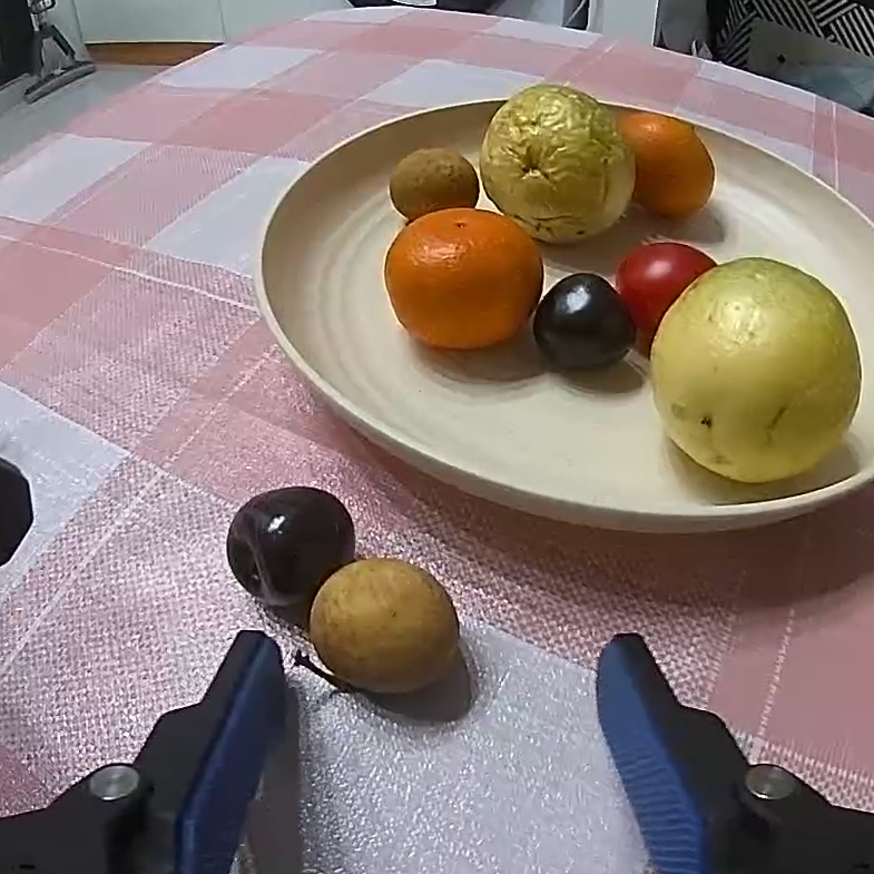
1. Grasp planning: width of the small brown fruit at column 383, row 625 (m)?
0.026 m
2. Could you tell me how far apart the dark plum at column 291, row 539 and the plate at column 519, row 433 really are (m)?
0.063 m
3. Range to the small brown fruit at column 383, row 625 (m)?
0.111 m
